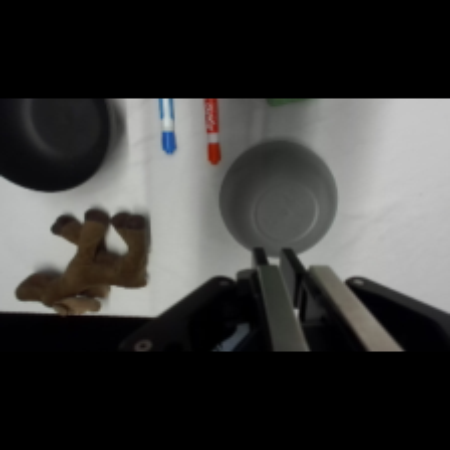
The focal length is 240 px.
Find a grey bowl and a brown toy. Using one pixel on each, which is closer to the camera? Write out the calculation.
Grey bowl: pixel (280, 195), depth ≈ 31.3 cm
Brown toy: pixel (93, 262), depth ≈ 36.4 cm
Comparison: 31.3 < 36.4
Answer: grey bowl
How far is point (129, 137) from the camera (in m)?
0.35
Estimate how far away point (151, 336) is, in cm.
8.0
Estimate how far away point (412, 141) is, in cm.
35.1
